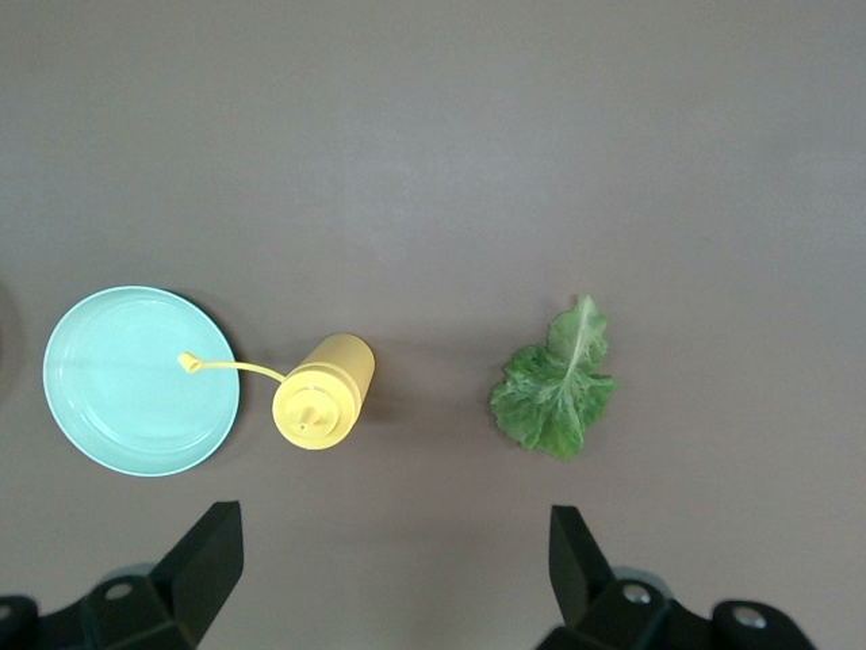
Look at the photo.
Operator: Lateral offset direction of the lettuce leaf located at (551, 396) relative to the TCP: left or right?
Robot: Right.
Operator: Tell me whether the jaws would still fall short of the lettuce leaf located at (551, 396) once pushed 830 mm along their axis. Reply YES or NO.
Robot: NO.
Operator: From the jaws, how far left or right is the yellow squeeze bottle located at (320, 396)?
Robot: 7 cm to the left.
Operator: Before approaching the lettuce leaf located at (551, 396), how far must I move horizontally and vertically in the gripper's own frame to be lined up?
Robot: 13 cm to the right; 5 cm down.
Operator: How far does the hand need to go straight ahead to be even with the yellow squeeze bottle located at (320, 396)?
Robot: 22 cm.
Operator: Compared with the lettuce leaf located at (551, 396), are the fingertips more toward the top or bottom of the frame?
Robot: Bottom.
